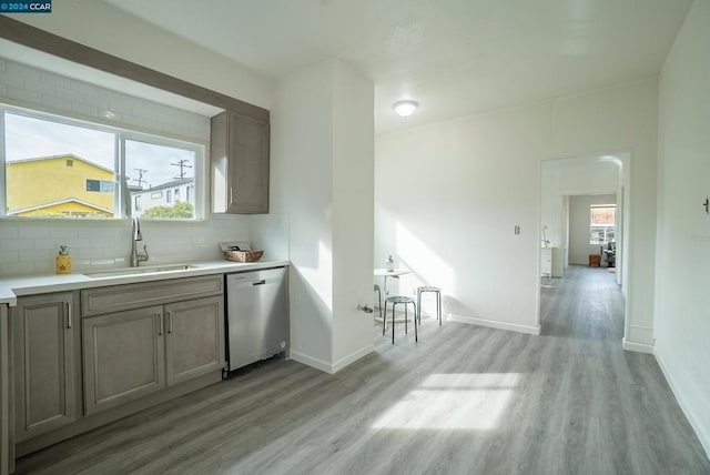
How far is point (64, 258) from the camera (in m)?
2.367
